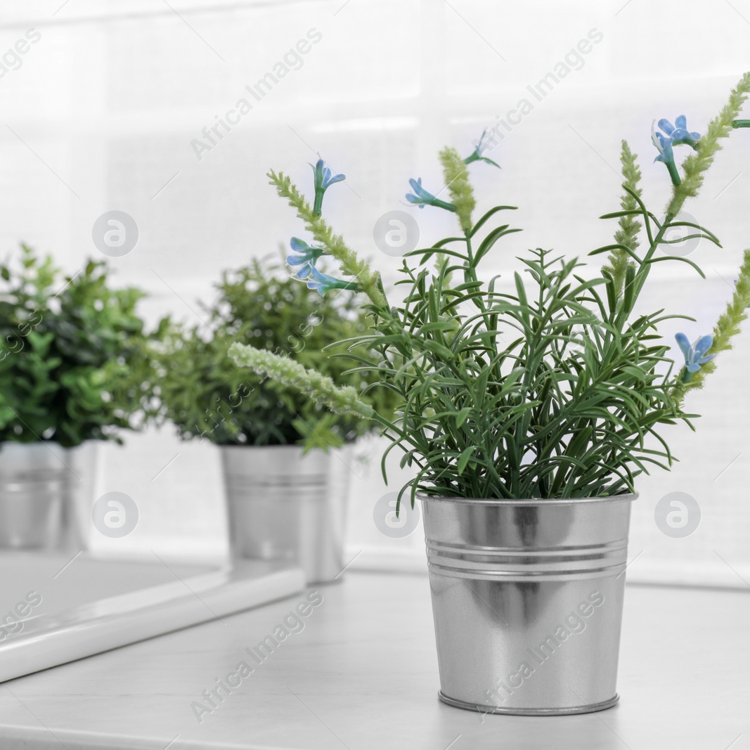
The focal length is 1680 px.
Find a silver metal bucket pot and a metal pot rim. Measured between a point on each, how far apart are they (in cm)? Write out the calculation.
Silver metal bucket pot: at (526, 601), depth ≈ 79.2 cm
Metal pot rim: at (531, 500), depth ≈ 78.6 cm
Gap across the image ≈ 4.8 cm
Depth gap = 79.2 - 78.6 = 0.6 cm
Total distance = sqrt(gap across the image^2 + depth gap^2) = sqrt(4.8^2 + 0.6^2) = 4.8 cm
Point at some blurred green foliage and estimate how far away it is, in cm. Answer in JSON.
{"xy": [29, 356], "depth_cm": 131.4}
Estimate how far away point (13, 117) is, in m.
1.53
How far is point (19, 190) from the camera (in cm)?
153.5
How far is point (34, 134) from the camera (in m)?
1.52
